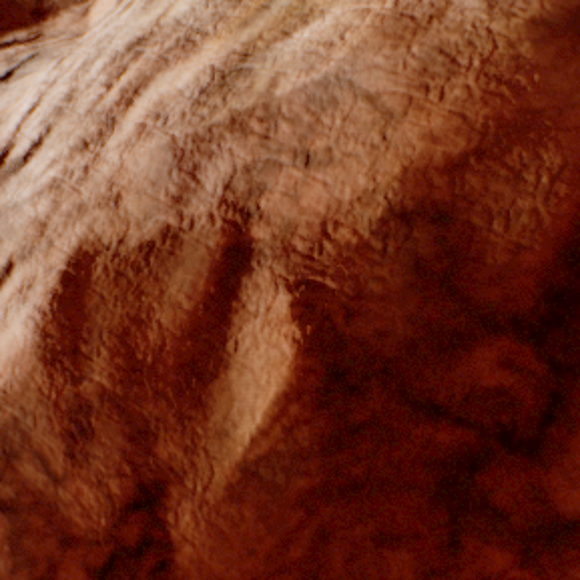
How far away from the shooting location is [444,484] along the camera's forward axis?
344 centimetres

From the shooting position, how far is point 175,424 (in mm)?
4176

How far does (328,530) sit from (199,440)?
983 millimetres

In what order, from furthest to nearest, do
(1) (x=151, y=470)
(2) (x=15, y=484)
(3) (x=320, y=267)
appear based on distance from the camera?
(2) (x=15, y=484) → (1) (x=151, y=470) → (3) (x=320, y=267)

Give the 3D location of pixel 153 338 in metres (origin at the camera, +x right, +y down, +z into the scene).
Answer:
(-0.87, 0.32, 4.29)

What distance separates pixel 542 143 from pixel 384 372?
1.50m

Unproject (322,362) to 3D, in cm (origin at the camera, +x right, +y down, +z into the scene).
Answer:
(20, 42, 369)

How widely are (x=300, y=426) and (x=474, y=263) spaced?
1.38 m

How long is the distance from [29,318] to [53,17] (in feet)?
19.3

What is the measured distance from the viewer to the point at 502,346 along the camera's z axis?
3300 mm

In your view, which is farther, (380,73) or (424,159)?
(380,73)

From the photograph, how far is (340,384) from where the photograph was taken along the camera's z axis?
3.65 m

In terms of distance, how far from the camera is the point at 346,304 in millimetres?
3627

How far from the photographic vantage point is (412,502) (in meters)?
3.50

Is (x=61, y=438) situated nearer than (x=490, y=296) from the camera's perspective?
No

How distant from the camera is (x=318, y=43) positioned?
4.23 meters

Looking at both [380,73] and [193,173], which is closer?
[380,73]

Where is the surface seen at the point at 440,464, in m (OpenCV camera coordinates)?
(0.83, 0.96, 3.44)

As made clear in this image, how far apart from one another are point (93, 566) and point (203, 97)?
134 inches

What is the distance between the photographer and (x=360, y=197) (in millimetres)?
3667

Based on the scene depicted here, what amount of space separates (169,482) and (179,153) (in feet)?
7.19

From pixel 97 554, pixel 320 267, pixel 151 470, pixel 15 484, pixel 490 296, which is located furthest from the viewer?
pixel 15 484

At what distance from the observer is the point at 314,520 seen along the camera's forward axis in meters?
3.76
